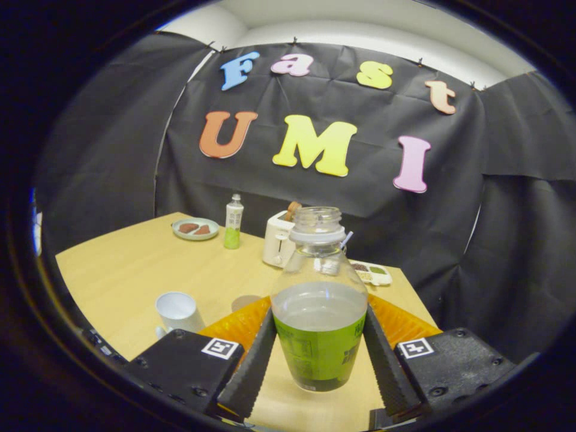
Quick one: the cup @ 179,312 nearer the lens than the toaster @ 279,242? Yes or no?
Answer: Yes
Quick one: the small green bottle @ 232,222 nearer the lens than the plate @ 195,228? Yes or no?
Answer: Yes
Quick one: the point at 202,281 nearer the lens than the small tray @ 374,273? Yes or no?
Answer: Yes
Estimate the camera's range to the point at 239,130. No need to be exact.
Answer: Maybe 0.87 m.
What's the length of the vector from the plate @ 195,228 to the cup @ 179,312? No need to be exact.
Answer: That's roughly 0.59 m.
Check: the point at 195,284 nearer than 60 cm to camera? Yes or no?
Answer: Yes
